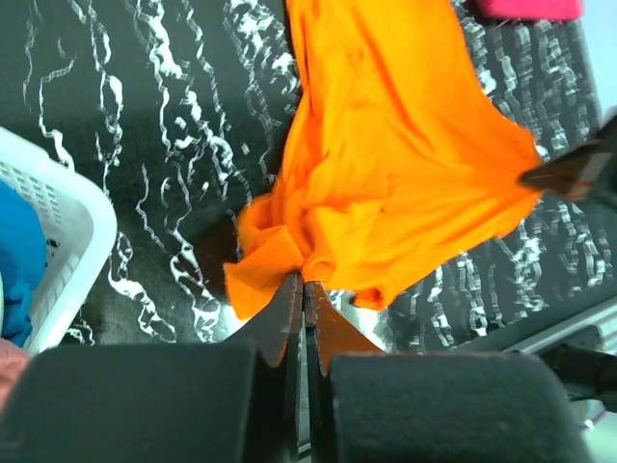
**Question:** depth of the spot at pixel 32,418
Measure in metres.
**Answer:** 0.030

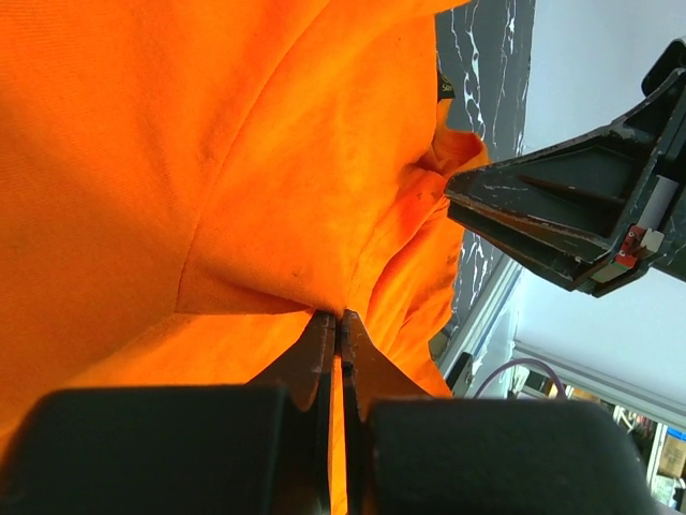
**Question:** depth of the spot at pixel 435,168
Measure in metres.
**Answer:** 0.238

